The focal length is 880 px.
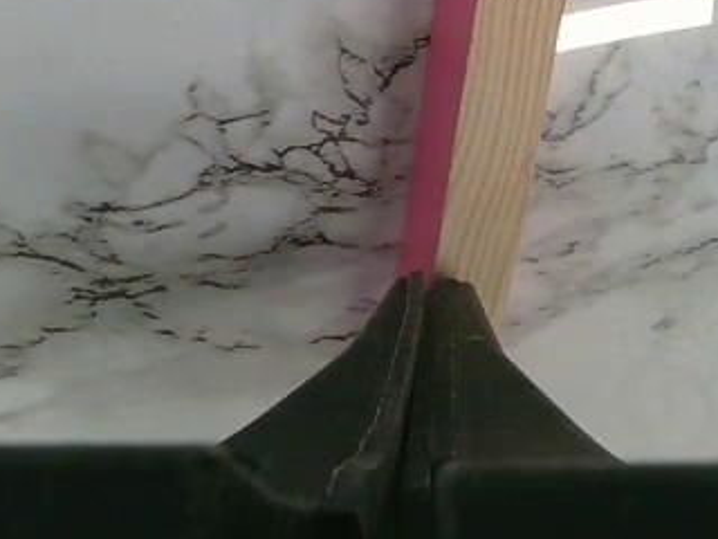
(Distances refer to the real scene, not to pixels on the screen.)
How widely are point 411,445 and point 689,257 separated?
0.123 meters

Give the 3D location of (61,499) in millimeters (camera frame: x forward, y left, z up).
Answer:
(35, 11, -9)

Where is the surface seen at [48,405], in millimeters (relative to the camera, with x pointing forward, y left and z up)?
(166, 54, -24)

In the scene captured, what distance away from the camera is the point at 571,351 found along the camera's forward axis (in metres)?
0.191

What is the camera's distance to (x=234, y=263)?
0.161 m

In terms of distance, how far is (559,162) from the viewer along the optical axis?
6.53 inches

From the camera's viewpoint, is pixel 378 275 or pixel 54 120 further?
pixel 378 275

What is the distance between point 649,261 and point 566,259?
21 millimetres

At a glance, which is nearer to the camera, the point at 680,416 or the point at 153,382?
the point at 153,382

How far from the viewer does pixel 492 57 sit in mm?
137

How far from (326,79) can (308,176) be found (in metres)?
0.018

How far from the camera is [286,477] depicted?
0.073 meters

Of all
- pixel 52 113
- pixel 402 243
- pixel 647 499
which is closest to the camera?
pixel 647 499

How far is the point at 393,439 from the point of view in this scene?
8.4 centimetres

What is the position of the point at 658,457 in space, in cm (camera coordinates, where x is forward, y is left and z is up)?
(21.6, -7.5, -4.7)

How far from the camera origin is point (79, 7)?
133mm

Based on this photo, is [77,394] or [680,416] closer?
[77,394]

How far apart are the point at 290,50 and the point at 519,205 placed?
0.046 m

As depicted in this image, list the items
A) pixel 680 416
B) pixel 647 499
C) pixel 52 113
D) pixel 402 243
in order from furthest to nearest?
pixel 680 416 > pixel 402 243 > pixel 52 113 > pixel 647 499

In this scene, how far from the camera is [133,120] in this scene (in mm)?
143

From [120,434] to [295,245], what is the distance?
0.161 feet

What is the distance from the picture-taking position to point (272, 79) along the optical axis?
145 mm
